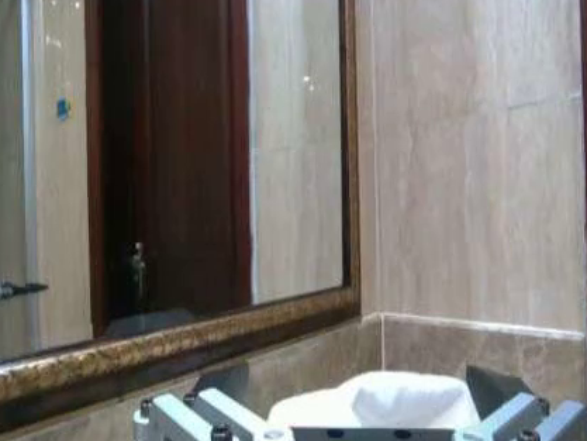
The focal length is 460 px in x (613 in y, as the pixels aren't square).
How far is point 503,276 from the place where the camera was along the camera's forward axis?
0.767m

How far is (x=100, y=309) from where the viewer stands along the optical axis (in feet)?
5.151

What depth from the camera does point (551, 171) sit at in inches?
28.36

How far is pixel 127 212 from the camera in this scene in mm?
1635

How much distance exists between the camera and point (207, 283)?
1399 mm

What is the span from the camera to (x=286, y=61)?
109.9 centimetres

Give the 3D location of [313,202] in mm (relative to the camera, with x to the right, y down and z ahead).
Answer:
(48, -31, 1042)

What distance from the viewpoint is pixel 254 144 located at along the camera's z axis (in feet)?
3.797

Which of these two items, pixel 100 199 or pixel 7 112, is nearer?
pixel 100 199

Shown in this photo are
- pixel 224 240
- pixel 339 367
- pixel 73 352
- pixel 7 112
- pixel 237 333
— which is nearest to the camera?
pixel 73 352

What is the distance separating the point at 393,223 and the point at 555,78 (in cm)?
34.9

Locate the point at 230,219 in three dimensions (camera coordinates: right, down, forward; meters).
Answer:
(-0.176, -0.003, 1.328)

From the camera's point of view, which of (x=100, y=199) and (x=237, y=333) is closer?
(x=237, y=333)

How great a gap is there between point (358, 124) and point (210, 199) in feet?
2.008

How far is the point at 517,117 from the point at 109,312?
133.6cm

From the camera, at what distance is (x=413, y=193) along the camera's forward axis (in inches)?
34.71

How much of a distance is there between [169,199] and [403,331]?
91.5cm

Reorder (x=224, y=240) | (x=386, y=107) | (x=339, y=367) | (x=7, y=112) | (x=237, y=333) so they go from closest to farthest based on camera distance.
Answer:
(x=237, y=333) → (x=339, y=367) → (x=386, y=107) → (x=224, y=240) → (x=7, y=112)

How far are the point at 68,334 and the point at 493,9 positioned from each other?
1.612 metres

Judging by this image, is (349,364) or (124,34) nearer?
(349,364)

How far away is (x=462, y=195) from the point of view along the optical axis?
818mm

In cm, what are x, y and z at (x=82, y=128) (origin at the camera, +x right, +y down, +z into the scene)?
(-73.3, -24.0, 167.6)

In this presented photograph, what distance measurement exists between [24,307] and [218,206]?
1.063 m
